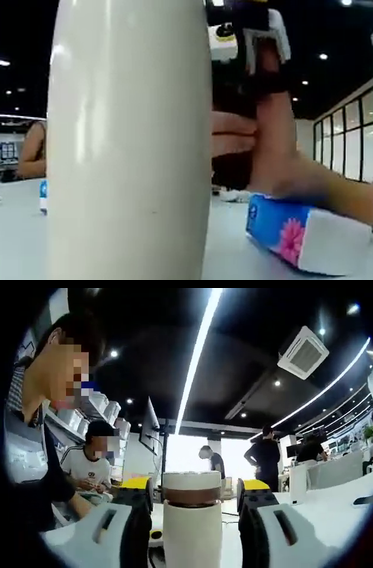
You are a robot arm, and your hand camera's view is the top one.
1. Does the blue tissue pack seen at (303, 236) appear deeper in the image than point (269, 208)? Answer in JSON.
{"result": false}
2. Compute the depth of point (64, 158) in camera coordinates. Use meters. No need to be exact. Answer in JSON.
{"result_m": 0.07}
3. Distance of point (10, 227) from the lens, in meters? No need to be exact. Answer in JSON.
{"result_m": 0.28}
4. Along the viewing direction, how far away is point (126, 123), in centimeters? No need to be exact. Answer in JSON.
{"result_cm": 7}
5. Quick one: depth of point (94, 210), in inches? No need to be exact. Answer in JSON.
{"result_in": 3}
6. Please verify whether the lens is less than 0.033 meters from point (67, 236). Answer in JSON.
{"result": false}
